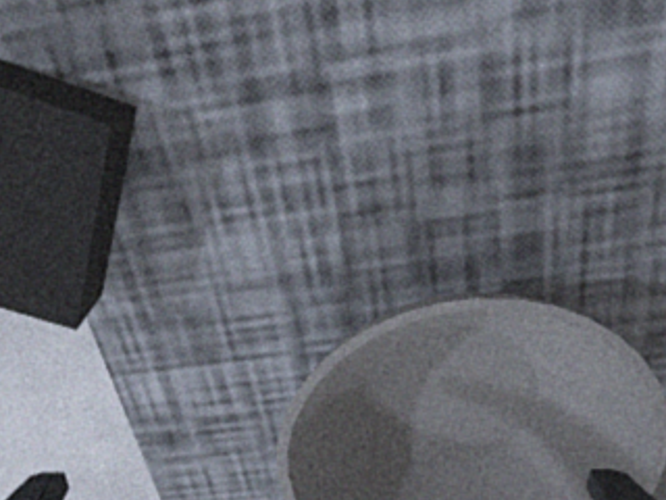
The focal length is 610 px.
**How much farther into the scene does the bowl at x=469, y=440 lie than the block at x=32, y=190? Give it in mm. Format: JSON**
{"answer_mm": 50}

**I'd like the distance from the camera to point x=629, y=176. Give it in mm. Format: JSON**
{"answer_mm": 168}

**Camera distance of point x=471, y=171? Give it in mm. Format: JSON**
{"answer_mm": 168}

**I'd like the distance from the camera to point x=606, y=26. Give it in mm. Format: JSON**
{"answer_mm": 154}

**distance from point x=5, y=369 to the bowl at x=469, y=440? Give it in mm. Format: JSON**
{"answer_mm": 156}

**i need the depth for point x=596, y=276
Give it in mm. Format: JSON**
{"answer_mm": 180}

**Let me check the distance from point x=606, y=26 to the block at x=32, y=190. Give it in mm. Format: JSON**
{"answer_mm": 142}

